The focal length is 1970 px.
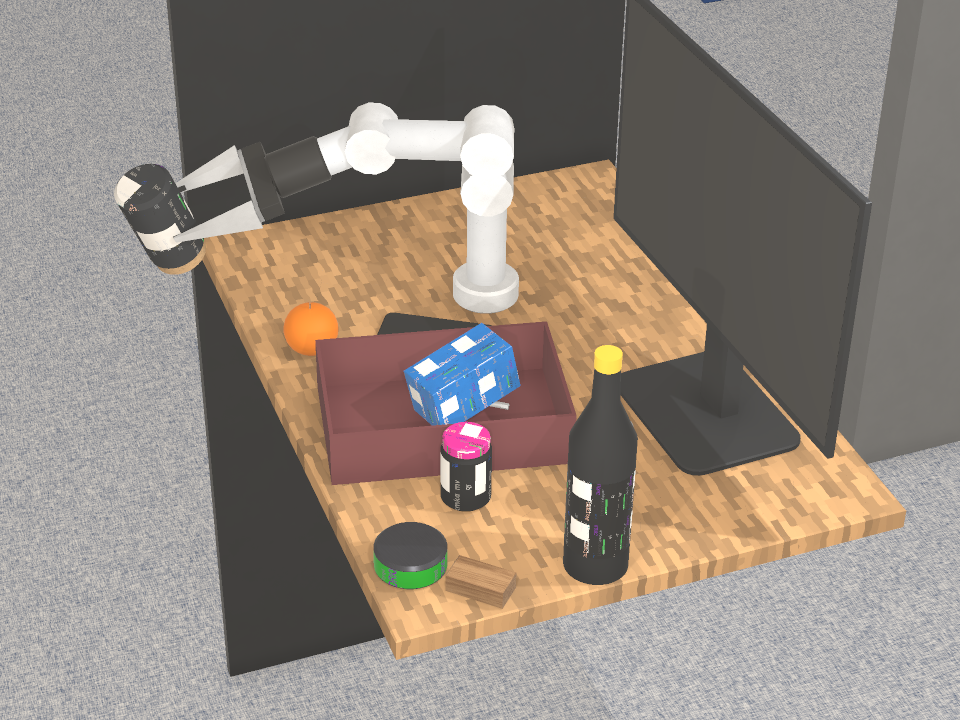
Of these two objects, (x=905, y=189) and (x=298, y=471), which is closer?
(x=298, y=471)

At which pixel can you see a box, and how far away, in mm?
(462, 377), 2421 mm

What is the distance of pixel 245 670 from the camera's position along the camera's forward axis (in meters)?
3.360

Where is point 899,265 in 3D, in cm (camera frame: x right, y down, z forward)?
(75.9, -17.1, 355.7)

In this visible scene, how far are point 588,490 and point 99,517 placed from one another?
68.23 inches

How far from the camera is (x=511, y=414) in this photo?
2501 mm

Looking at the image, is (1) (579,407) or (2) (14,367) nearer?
(1) (579,407)

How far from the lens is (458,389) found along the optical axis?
242.7 centimetres

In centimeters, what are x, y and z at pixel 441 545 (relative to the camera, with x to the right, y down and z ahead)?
(-4.4, 21.2, 225.1)

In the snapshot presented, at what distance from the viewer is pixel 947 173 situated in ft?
11.389

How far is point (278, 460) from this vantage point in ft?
10.247

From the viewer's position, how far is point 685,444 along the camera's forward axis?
8.021 feet

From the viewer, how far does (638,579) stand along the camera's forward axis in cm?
226.2

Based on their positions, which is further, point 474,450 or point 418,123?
point 418,123

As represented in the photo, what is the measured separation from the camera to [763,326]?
7.546ft

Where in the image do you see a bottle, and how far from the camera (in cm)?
(600, 479), 215.9 cm

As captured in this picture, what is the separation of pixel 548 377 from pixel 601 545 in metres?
0.375

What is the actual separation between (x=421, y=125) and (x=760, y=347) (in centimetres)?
57.4

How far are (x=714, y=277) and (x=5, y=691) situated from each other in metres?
1.577
